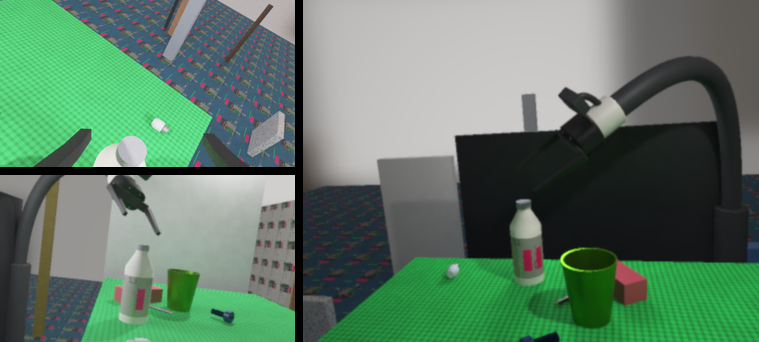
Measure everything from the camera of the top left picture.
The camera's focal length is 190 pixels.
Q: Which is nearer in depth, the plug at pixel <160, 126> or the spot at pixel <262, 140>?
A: the plug at pixel <160, 126>
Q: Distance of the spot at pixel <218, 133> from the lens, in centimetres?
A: The spot at pixel <218, 133> sits about 152.2 centimetres away.
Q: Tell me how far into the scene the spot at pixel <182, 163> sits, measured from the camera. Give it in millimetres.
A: 390 millimetres.
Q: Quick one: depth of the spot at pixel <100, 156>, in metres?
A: Depth: 0.224 metres.
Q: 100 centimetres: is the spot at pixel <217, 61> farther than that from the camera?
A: Yes.
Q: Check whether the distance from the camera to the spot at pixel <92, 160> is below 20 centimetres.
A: No.
